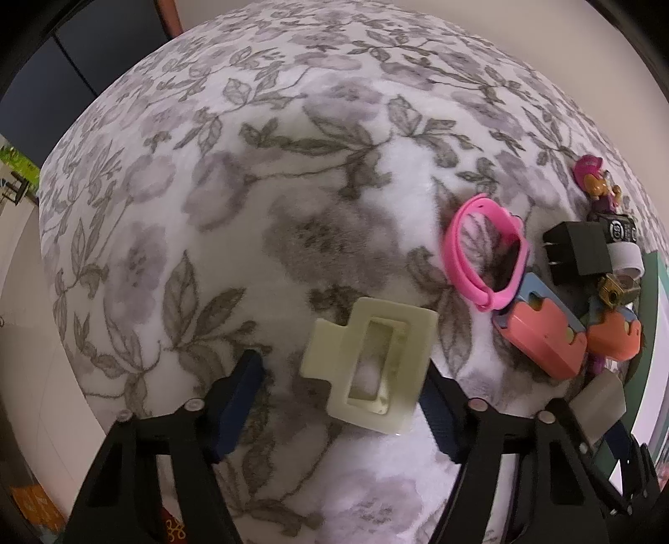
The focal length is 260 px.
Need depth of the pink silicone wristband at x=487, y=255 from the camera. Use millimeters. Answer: approximately 131 mm
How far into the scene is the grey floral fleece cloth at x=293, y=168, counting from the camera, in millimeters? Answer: approximately 144 mm
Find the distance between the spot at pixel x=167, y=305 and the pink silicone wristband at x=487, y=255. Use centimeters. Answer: approximately 18.9 cm
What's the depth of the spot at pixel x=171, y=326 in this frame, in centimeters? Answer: approximately 12.3 cm
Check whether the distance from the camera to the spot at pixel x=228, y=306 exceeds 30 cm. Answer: no
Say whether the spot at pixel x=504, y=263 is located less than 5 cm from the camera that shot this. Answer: no
